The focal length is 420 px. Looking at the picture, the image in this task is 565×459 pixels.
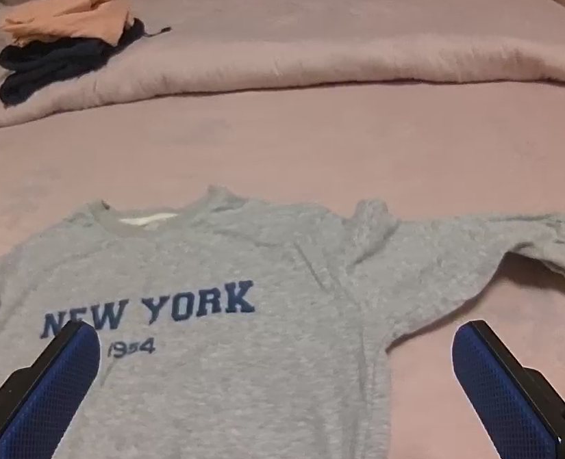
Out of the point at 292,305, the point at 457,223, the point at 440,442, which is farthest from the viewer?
the point at 457,223

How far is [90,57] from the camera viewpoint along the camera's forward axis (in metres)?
0.716

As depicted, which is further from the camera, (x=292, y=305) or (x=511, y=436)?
(x=292, y=305)

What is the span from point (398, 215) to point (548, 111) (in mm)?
375

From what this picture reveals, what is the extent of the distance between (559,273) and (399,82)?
0.451 meters

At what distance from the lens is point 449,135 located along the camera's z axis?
0.539 m

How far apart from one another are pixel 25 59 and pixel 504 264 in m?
0.889

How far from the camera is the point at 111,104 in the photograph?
0.754m

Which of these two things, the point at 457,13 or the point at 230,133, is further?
the point at 457,13

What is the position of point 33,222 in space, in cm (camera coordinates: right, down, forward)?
(-33.4, -0.5, 49.8)

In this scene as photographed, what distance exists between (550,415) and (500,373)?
0.018 m

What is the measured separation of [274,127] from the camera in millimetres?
603

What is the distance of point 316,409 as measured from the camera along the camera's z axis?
0.913 ft

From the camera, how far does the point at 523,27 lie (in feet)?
2.222

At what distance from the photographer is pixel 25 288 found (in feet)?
1.328

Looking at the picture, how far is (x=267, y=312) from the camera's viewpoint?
352 mm

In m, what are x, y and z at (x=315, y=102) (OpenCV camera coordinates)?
(0.053, -0.200, 0.650)

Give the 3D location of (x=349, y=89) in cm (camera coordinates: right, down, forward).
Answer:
(11.2, -23.2, 67.0)

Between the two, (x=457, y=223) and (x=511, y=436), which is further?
(x=457, y=223)

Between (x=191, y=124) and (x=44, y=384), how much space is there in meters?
0.610

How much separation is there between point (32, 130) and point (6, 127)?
112 mm

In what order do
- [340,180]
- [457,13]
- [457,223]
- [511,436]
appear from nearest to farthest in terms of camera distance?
[511,436]
[457,223]
[340,180]
[457,13]

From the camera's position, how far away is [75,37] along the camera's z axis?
0.702 meters
